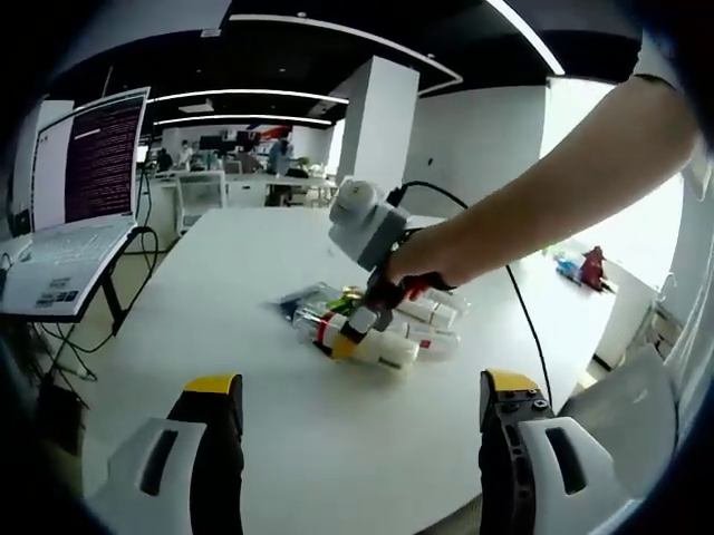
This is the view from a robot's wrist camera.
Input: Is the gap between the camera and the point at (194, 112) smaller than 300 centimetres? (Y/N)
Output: N
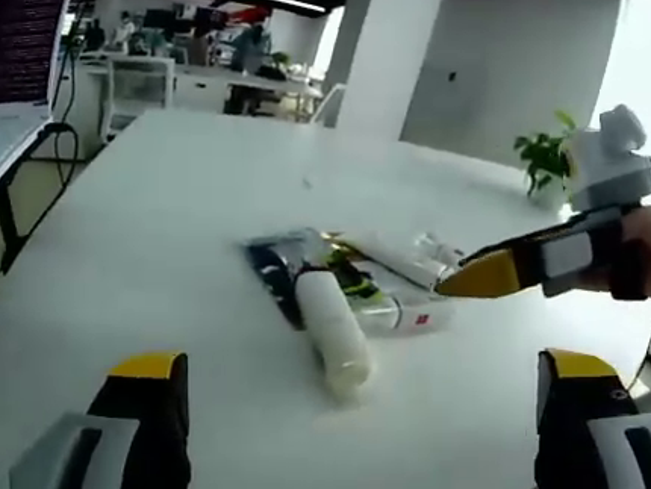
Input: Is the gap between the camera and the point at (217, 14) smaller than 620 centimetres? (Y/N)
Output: Y
